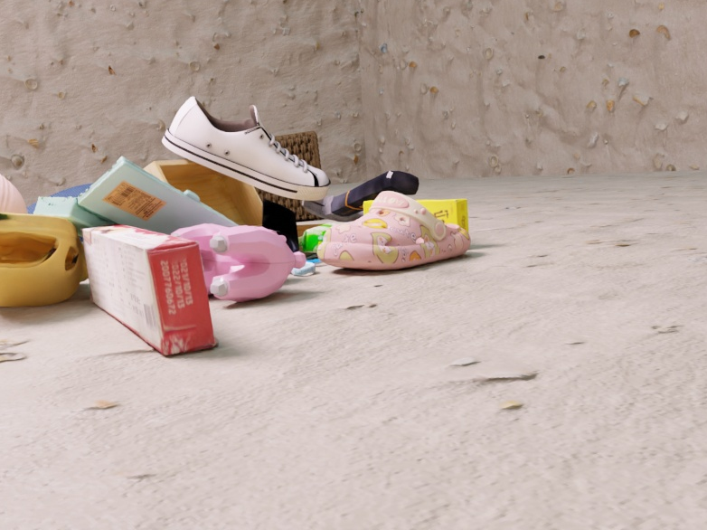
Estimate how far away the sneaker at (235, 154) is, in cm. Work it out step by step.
Opposite edges: (172, 119), (329, 183)
Real size parallel to the image plane ≈ 23.8 cm
Apparent size = √((329 - 172)² + (183 - 119)²) = 170 px
Focal length ≈ 830 px
Distance from the camera = focal length · real size / apparent size = 830 · 23.8 / 170 = 116.2 cm
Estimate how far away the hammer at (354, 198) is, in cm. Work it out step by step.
Opposite edges: (314, 215), (417, 177)
Real size parallel to the image plane ≈ 15.7 cm
Apparent size = √((417 - 314)² + (215 - 177)²) = 110 px
Distance from the camera = focal length · real size / apparent size = 830 · 15.7 / 110 = 118.5 cm
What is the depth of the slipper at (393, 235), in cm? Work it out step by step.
Opposite edges: (320, 244), (470, 244)
Real size parallel to the image plane ≈ 16.4 cm
Apparent size = 470 - 320 = 150 px
Distance from the camera = focal length · real size / apparent size = 830 · 16.4 / 150 = 90.7 cm
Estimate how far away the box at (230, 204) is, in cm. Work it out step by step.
Opposite edges: (160, 160), (296, 238)
Real size parallel to the image plane ≈ 21.5 cm
Apparent size = √((296 - 160)² + (238 - 160)²) = 157 px
Distance from the camera = focal length · real size / apparent size = 830 · 21.5 / 157 = 113.7 cm
